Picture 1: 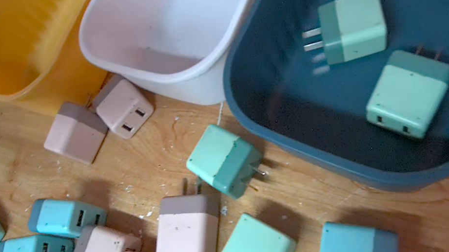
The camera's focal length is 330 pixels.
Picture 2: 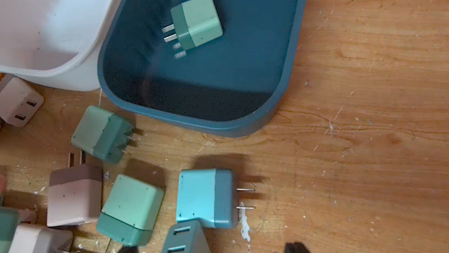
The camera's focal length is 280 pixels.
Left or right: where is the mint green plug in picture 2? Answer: Left
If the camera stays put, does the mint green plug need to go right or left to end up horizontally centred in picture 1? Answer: Left
